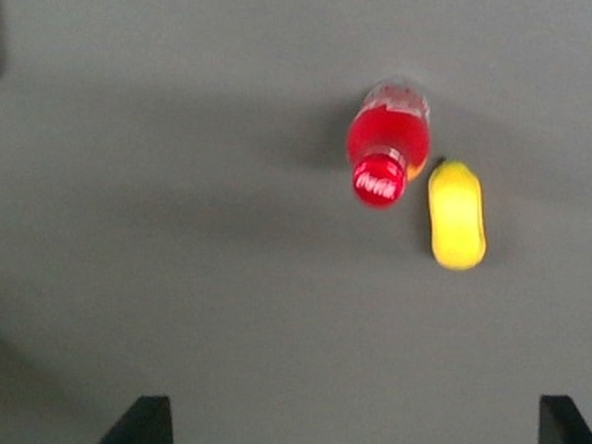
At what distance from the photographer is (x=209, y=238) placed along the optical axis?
1.776 ft

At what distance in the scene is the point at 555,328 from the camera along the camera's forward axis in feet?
1.69

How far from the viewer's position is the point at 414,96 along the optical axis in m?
0.45

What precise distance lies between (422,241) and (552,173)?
117 mm

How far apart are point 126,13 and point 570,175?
0.36 metres

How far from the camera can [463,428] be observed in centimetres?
56.6

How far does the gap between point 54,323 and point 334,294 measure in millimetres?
257

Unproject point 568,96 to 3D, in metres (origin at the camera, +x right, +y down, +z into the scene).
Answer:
(0.205, -0.095, 0.443)

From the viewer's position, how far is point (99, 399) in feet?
2.05

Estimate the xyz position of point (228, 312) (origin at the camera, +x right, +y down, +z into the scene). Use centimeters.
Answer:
(-5.7, 7.9, 56.4)

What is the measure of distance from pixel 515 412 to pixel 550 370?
5.4 cm

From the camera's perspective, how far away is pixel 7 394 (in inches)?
25.20

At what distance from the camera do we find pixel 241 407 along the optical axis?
0.60m

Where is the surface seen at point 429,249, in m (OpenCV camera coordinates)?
(0.111, 0.023, 0.508)

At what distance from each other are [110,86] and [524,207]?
1.119 feet

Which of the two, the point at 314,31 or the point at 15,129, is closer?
the point at 314,31

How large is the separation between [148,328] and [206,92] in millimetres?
224

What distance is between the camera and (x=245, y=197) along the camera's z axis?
0.52m

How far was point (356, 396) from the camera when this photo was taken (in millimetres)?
574

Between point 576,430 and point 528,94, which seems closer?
point 576,430

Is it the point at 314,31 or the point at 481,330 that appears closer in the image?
the point at 314,31

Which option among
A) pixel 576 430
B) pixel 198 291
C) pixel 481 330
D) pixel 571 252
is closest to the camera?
pixel 576 430

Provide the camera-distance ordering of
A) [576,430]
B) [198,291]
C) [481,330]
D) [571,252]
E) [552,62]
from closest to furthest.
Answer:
1. [576,430]
2. [552,62]
3. [571,252]
4. [481,330]
5. [198,291]
